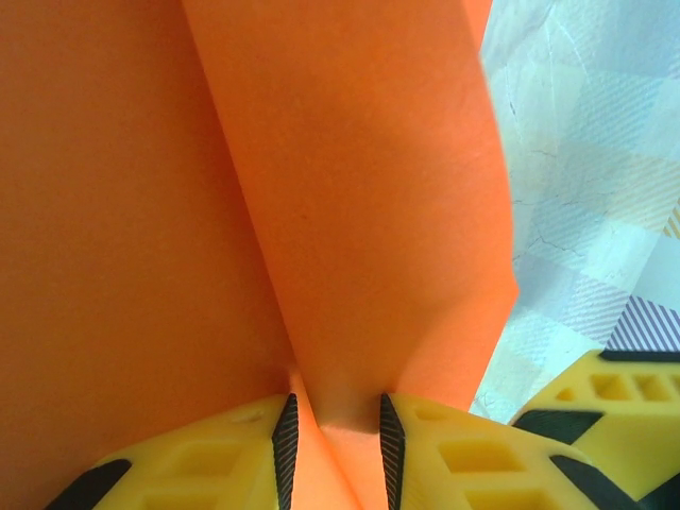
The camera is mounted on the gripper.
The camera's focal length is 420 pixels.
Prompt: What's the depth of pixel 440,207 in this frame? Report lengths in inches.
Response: 3.1 inches or so.

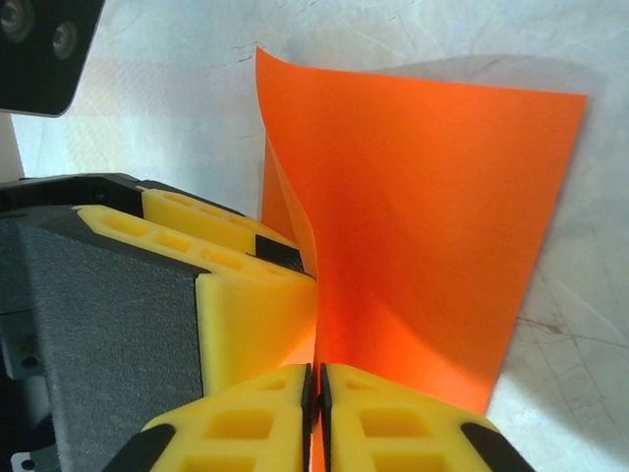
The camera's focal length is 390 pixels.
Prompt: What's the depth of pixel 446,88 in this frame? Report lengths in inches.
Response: 3.5 inches or so.

